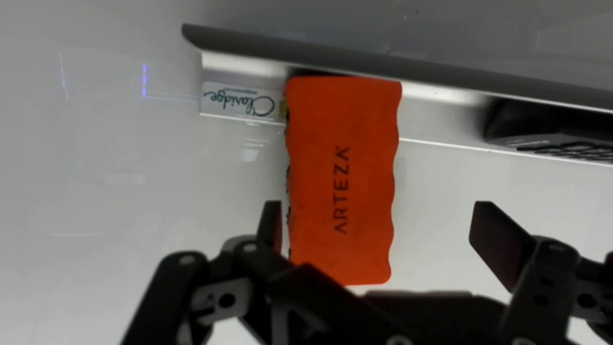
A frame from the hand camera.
The point at (227, 124) further away than the point at (205, 320)? Answer: Yes
Tell me the distance from the camera to the point at (505, 314). Reply in plain English. Answer: Relative to the camera, the point at (505, 314) sits at a depth of 7.7 cm.
Please report the distance between the lens and the point at (399, 20). Reply in plain English. Answer: The point at (399, 20) has a depth from the camera of 17.9 cm.
If you measured from the camera, would the point at (538, 90) or the point at (72, 15) be closer? Reply in plain English. Answer: The point at (538, 90) and the point at (72, 15) differ in depth, and the closer of them is the point at (538, 90).
What's the depth of the point at (570, 160) in this frame? Reply in plain English. Answer: The point at (570, 160) sits 22.4 cm from the camera.
Give the 3D distance separating the point at (205, 320) and the point at (399, 20). Reply in plain English. Answer: The direct distance between the point at (205, 320) and the point at (399, 20) works out to 16.2 cm.
Give the 3D distance separating the point at (538, 90) and the point at (227, 124). Reply in plain English. Answer: The point at (538, 90) and the point at (227, 124) sit about 15.5 cm from each other.
